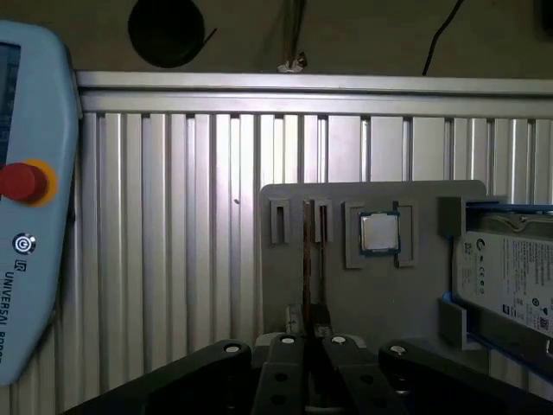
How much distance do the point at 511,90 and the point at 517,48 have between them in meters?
1.129

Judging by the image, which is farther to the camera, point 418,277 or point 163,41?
point 163,41

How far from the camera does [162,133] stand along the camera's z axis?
0.304m

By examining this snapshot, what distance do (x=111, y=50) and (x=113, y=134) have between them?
3.234 feet

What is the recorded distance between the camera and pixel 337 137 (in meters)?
0.309

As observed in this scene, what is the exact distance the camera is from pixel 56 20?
3.547ft

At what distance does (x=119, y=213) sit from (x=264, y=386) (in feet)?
0.851

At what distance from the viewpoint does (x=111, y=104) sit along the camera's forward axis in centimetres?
29.9

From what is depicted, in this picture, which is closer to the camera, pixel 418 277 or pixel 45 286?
pixel 45 286

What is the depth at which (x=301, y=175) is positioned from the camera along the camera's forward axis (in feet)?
1.013

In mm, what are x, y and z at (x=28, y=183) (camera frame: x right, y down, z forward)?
(-184, -20, 250)

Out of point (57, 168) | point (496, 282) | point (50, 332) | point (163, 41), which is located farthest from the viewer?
point (163, 41)

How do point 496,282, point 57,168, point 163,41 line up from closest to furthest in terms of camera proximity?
point 496,282 < point 57,168 < point 163,41

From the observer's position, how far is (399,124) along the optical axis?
1.017ft

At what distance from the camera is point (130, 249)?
304 millimetres

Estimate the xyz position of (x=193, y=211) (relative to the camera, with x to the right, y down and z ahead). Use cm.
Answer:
(-7.5, 0.0, 30.7)

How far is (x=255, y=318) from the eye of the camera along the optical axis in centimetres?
31.0

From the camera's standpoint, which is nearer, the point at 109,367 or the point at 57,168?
the point at 57,168

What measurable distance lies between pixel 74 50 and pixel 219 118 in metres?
1.076

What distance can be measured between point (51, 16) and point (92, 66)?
0.654 feet

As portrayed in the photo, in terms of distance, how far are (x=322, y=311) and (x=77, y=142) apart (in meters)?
0.268

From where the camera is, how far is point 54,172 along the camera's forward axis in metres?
0.267

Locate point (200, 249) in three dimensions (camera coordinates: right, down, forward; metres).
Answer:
(-0.069, 0.034, 0.307)
